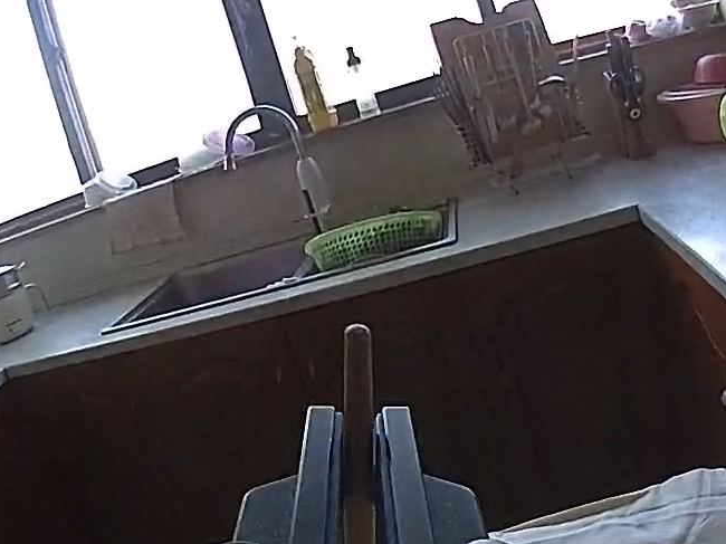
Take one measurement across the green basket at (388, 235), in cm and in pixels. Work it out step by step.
Real size ≈ 28.6 cm
Opposite edges: (310, 256), (444, 219)
Size in pixels = √((444 - 310)² + (256 - 219)²) = 139 px
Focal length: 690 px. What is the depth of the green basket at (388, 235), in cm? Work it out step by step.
Depth = focal length × real size / size in pixels = 690 × 28.6 / 139 = 142.0 cm
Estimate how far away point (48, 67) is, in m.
2.016
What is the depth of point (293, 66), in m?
1.736
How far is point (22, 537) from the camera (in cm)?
133.3
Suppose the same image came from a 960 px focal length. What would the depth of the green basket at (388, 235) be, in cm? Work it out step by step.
Depth = focal length × real size / size in pixels = 960 × 28.6 / 139 = 197.5 cm
